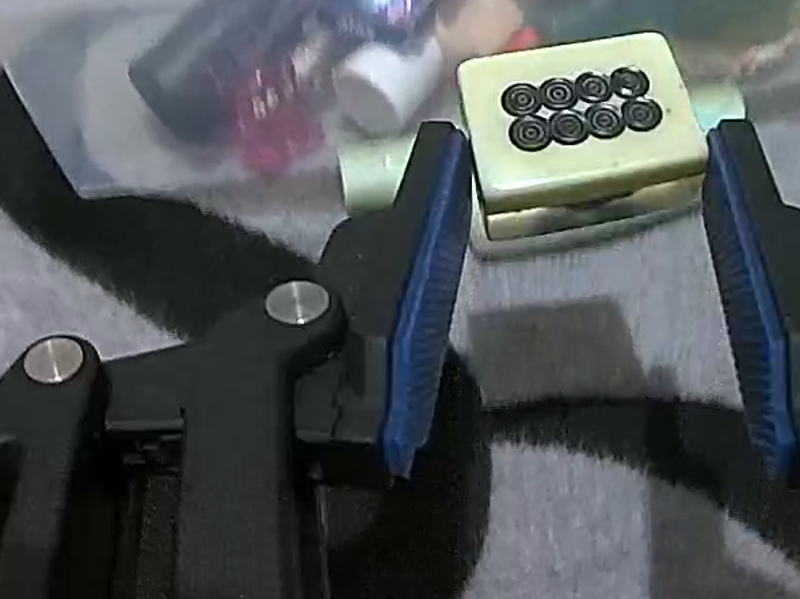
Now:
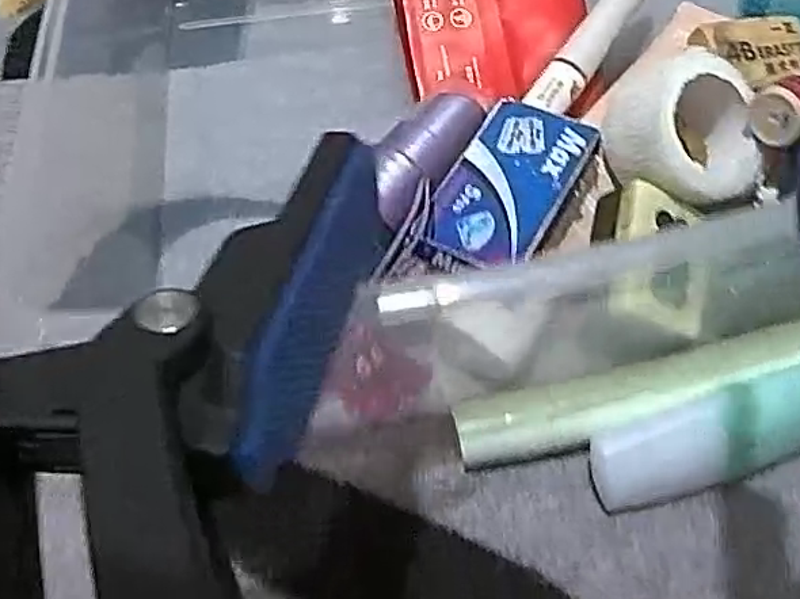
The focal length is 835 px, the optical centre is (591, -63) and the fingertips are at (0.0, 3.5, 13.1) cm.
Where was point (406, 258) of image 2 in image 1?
[310, 22]
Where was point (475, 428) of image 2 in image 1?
[356, 169]
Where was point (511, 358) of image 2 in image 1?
[399, 104]
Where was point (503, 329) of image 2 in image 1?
[395, 78]
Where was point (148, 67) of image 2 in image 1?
out of view
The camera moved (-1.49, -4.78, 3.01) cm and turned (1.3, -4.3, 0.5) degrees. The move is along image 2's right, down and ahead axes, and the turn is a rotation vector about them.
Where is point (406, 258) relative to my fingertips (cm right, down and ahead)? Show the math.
In image 1: (310, 22)
Lens distortion: too large to triangulate
Estimated depth ≈ 17.9 cm
Right of the camera ≈ -4.3 cm
Down from the camera ≈ 7.4 cm
From the fingertips = (right, down, depth) − fingertips = (-4.3, 7.4, 17.9) − (0.0, 3.5, 13.1) = (-4.3, 3.9, 4.8) cm
Between the fingers? no
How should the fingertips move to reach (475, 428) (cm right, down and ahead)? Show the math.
In image 1: (356, 169)
Lens distortion: too large to triangulate
Estimated depth ≈ 15.4 cm
Right of the camera ≈ -2.5 cm
Down from the camera ≈ 10.5 cm
From the fingertips = (right, down, depth) − fingertips = (-2.5, 10.5, 15.4) − (0.0, 3.5, 13.1) = (-2.5, 7.0, 2.3) cm
Between the fingers? no
